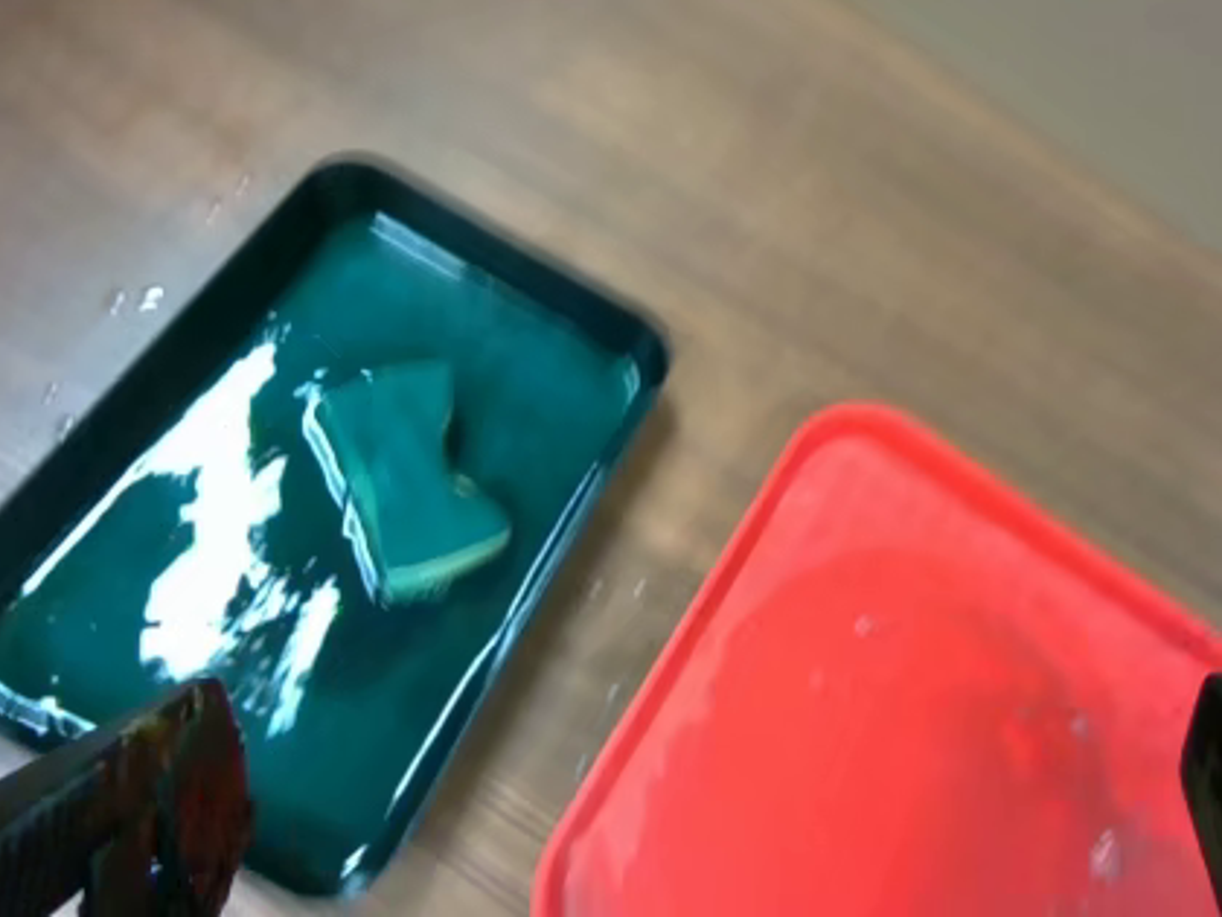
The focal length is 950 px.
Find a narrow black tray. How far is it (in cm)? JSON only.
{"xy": [155, 569], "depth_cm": 37.6}
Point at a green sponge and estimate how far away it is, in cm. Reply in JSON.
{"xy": [420, 525], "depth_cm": 38.5}
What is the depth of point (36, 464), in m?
0.38
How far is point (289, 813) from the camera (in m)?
0.36
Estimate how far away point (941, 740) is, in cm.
43.8
